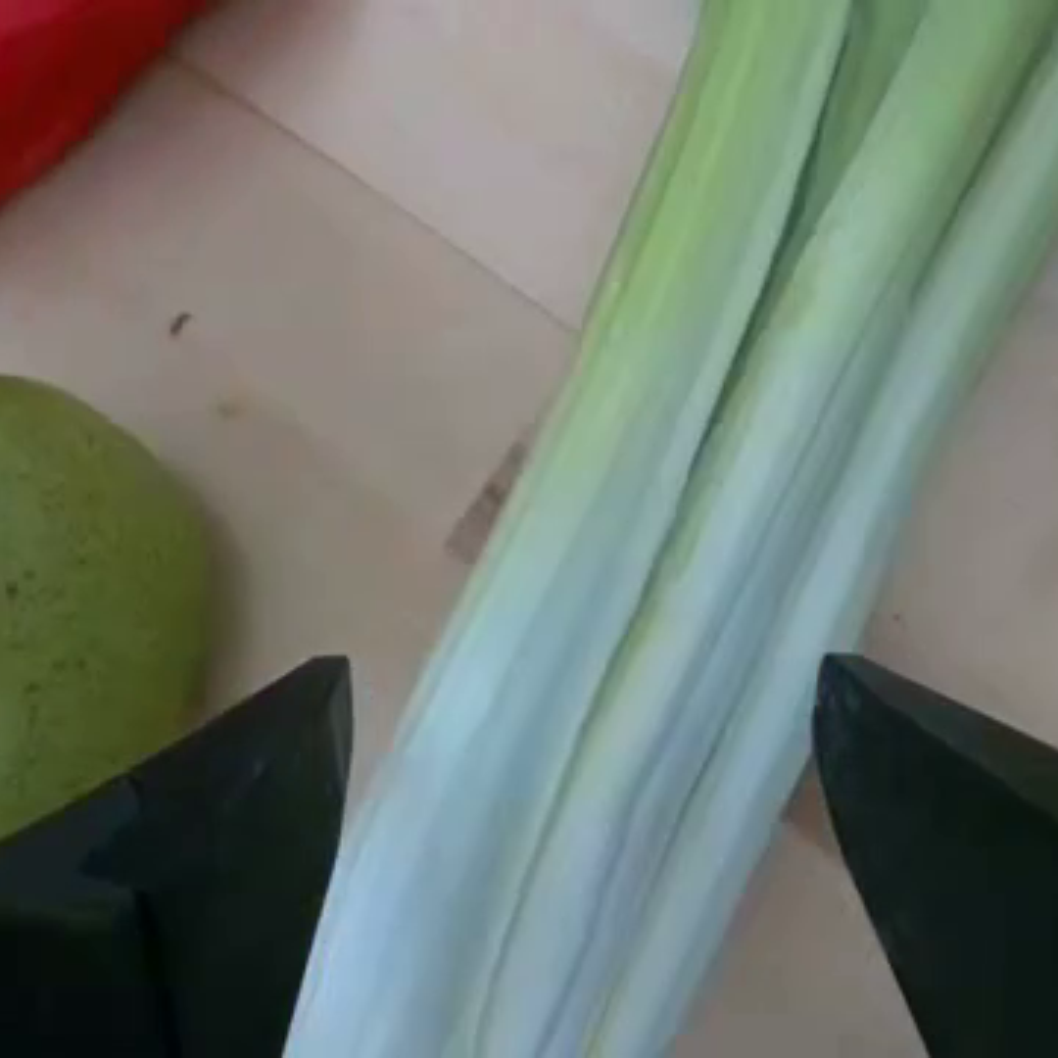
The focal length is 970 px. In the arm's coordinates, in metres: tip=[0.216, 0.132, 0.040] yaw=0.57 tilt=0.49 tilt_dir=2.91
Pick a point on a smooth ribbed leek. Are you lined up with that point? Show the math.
Smooth ribbed leek: pixel (727, 530)
Spot straight below the gripper: (618, 669)
Error right in the image ~ 0.013 m
Error up in the image ~ 0.019 m
Image right, in the arm's axes = (cos(yaw), sin(yaw)) = (cos(0.57), sin(0.57)) = (0.842, 0.540)
Image up, in the arm's axes = (-sin(yaw), cos(yaw)) = (-0.540, 0.842)
Move = error right * image right + error up * image up = 0.013 * (0.842, 0.540) + 0.019 * (-0.540, 0.842) = (0.001, 0.023) m
New position = tip + move = (0.216, 0.132) + (0.001, 0.023) = (0.217, 0.155) m
Length of the move = sqrt(0.001**2 + 0.023**2) = 0.023 m
Lined up (within 0.02 m)? 0.023 >= 0.02, so no
